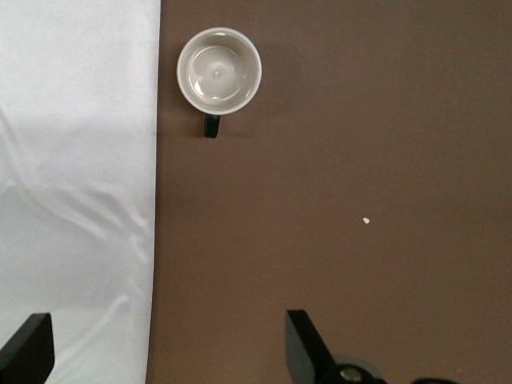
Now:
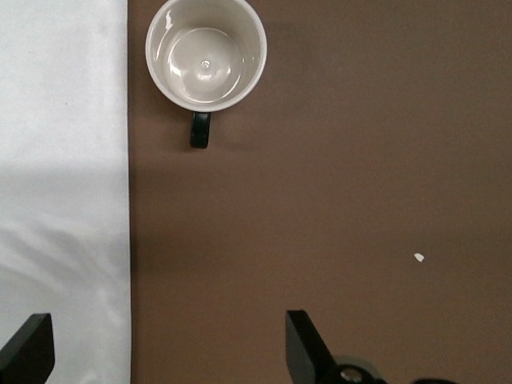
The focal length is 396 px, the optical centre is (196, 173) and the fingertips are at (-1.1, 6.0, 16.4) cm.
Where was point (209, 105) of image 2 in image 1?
[219, 109]
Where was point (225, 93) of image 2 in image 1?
[230, 98]
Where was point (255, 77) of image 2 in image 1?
[253, 91]
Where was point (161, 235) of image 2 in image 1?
[179, 196]
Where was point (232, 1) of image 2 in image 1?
[237, 39]
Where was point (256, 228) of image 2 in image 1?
[250, 195]
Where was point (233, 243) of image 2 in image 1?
[232, 205]
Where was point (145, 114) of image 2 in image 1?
[169, 108]
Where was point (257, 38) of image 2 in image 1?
[254, 63]
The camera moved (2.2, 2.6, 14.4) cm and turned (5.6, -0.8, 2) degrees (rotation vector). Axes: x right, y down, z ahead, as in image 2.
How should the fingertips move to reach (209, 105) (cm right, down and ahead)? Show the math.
Same point in image 1: (219, 109)
Lens distortion: small
Corrected for the turn = (219, 109) rotated by (-5.6, 0.8, -2) degrees = (223, 147)
Parallax in y = 147 − 105 = 42 px
Pixels from centre = 147 − 173 = -26 px
Depth = (focal length × move down − pixels from centre × move ahead) / parallax = (396 × 2.6 − (-26) × 14.4) / 42 = (1029.6 − (-374.4)) / 42 = 1404 / 42 = 33.4 cm
Right of the camera = (x − centre x) × depth / focal length = (209 − 196) × 33.4 / 396 = 1.1 cm
Down from the camera = (y − centre y) × depth / focal length = (105 − 173) × 33.4 / 396 = -5.7 cm
From the fingertips = (right, down, depth) − fingertips = (1.1, -5.7, 33.4) − (-1.1, 6.0, 16.4) = (2.2, -11.7, 17.0) cm
Between the fingers? no
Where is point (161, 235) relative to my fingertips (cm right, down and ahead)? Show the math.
Same point in image 1: (179, 196)
Lens distortion: small
Corrected for the turn = (179, 196) rotated by (-5.6, 0.8, -2) degrees = (186, 236)
Parallax in x = 186 − 161 = 25 px
Pixels from centre = 186 − 196 = -10 px
Depth = (focal length × move right − pixels from centre × move ahead) / parallax = (396 × 2.2 − (-10) × 14.4) / 25 = (871.2 − (-144)) / 25 = 1015.2 / 25 = 40.6 cm
Right of the camera = (x − centre x) × depth / focal length = (161 − 196) × 40.6 / 396 = -3.6 cm
Down from the camera = (y − centre y) × depth / focal length = (235 − 173) × 40.6 / 396 = 6.4 cm
From the fingertips = (right, down, depth) − fingertips = (-3.6, 6.4, 40.6) − (-1.1, 6.0, 16.4) = (-2.5, 0.4, 24.2) cm
Between the fingers? no
